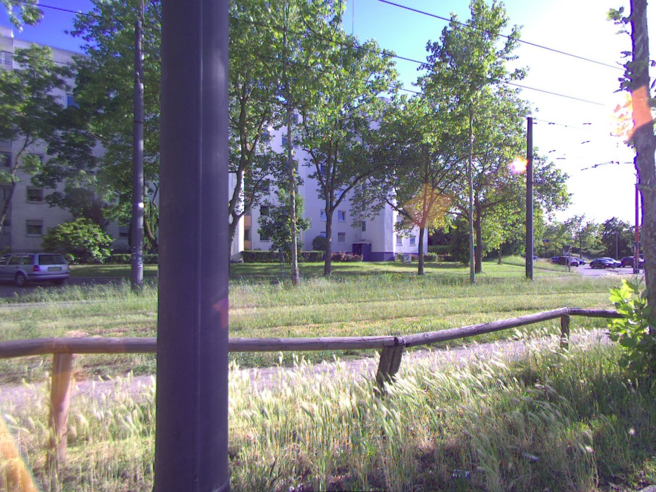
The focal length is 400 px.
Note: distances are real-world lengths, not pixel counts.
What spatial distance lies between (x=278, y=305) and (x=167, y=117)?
876cm

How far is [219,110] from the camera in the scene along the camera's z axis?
1.97m

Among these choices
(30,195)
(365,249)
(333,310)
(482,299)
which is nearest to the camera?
(333,310)

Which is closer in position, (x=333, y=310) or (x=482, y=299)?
(x=333, y=310)

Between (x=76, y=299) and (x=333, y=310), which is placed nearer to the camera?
(x=333, y=310)

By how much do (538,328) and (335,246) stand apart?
45.5 meters

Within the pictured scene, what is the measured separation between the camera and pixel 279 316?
847 cm

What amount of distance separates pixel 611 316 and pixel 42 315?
33.8 feet

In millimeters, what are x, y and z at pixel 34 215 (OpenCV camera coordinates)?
(-25238, -2487, 36555)

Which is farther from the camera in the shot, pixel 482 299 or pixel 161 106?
pixel 482 299

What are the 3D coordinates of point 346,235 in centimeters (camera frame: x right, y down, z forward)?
(253, -130, 5350)

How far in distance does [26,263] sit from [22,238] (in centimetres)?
2203

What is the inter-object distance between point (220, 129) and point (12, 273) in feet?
68.8

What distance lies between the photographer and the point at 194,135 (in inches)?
74.0

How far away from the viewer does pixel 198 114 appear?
188cm

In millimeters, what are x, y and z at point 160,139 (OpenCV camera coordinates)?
(-743, -457, 1859)

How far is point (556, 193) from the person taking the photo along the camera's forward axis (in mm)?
29918

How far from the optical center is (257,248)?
41.7 m

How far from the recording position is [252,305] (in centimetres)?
1012

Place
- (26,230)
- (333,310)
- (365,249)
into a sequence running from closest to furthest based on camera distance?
(333,310) → (26,230) → (365,249)

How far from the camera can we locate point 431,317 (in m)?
8.14

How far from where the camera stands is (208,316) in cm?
821

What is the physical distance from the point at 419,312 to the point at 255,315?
12.2ft
